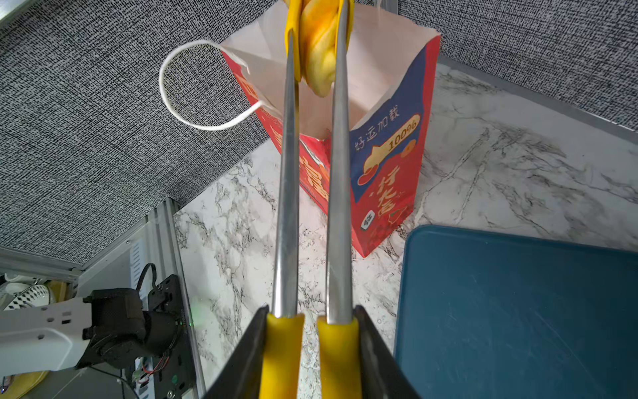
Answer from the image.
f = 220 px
[INFO] measured fingertip distance to the dark blue tray at 517,319 (inches): 12.2
